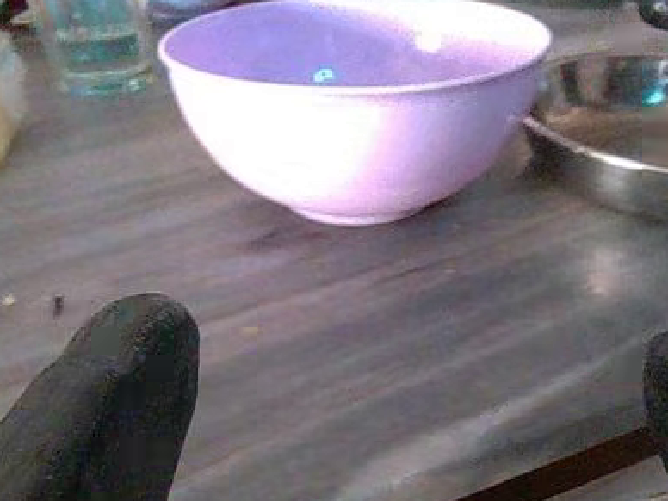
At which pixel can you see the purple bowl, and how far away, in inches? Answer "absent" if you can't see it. 353,93, 7.9 inches
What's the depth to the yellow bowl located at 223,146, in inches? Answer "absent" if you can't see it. absent
